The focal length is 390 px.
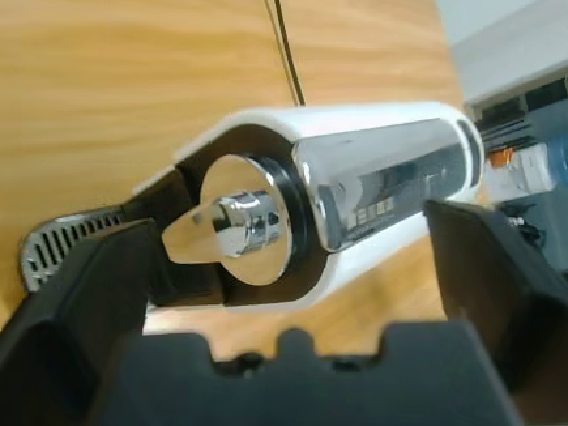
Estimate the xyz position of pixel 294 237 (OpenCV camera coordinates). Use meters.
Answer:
(0.005, 0.011, 0.172)

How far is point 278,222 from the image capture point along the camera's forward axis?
171mm

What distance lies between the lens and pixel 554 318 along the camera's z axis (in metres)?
0.07

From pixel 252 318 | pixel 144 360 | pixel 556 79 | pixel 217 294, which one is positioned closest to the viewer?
pixel 144 360

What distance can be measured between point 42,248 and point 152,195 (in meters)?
0.08

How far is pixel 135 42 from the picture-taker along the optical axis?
1.187 ft

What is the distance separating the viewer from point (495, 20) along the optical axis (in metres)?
2.19

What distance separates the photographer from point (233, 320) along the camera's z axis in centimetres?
36.6

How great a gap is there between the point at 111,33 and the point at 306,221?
28.3cm

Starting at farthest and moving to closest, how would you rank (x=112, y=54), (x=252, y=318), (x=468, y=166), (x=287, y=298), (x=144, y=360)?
(x=252, y=318)
(x=112, y=54)
(x=468, y=166)
(x=287, y=298)
(x=144, y=360)

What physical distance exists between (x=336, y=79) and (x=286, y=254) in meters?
0.46

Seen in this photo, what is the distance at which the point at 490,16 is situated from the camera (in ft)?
7.25

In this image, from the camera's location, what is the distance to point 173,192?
0.761 feet

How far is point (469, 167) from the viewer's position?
266mm

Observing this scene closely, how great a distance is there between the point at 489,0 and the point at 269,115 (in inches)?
100.69

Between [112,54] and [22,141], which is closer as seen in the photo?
[22,141]

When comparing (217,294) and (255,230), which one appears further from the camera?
(217,294)

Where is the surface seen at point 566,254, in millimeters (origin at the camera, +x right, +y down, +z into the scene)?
(1645, 241, 2251)

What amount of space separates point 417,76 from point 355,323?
0.52m

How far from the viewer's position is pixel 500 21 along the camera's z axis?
7.143 feet

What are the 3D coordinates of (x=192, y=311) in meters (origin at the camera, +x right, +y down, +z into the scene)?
(-0.082, 0.088, 0.339)

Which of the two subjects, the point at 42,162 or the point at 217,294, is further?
the point at 42,162

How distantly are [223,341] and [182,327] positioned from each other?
0.153 ft
